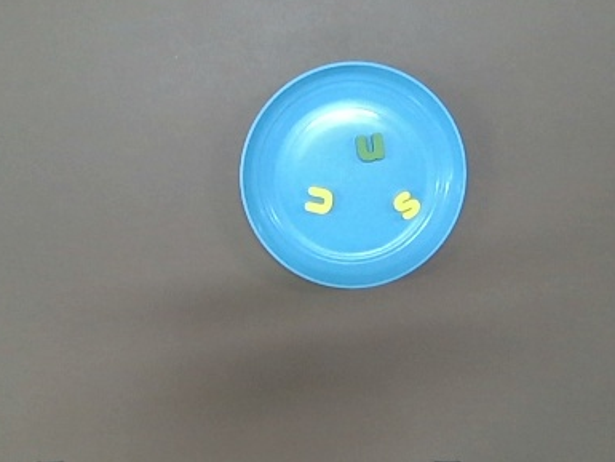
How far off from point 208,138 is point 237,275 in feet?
0.425

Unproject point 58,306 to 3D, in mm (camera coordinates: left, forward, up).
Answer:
(239, 584, -72)

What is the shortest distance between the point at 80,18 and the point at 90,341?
0.298 m

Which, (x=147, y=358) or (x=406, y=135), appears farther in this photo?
(x=147, y=358)

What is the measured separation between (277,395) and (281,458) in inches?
2.59

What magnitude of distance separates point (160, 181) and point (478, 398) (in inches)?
14.43

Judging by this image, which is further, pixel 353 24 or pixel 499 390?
pixel 499 390

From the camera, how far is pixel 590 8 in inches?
21.47

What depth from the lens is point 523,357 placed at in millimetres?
593

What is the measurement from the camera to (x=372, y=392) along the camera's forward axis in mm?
597

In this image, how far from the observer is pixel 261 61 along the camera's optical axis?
0.551 m

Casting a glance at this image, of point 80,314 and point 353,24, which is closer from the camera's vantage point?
point 353,24

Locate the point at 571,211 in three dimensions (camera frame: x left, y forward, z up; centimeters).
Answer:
(-24.1, 57.2, 1.7)

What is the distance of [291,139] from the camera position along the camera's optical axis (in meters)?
0.557

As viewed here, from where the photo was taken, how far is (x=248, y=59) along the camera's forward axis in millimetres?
551

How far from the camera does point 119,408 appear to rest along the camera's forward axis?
59.9 centimetres

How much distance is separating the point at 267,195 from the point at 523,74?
251mm

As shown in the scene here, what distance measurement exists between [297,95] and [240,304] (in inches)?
7.88

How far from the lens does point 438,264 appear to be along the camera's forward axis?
58.0 centimetres

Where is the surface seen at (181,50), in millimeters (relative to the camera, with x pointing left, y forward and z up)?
(112, 549, 160)

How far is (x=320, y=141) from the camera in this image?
55.8cm
